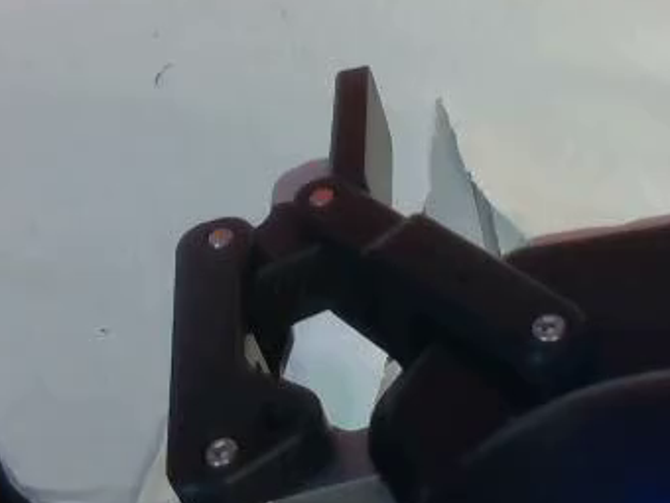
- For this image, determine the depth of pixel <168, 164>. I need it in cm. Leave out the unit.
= 71
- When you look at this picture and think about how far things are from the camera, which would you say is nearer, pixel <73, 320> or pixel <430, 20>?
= pixel <430, 20>
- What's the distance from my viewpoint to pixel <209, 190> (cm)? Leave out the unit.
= 73
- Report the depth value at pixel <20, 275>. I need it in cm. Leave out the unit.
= 78
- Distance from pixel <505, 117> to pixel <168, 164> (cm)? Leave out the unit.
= 20
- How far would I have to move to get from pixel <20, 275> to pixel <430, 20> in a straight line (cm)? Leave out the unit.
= 31
